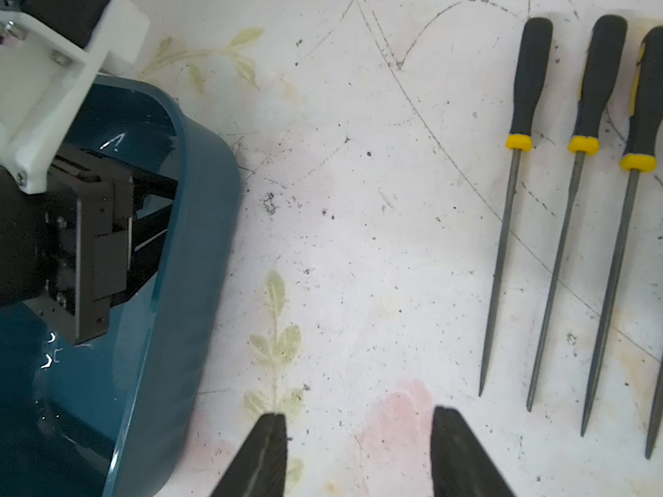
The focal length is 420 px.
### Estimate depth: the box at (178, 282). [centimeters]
22.3

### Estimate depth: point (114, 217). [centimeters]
18.7

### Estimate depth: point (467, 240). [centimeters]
21.9

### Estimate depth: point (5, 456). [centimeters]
29.7

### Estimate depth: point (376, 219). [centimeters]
24.0

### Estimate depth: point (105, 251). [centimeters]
18.5

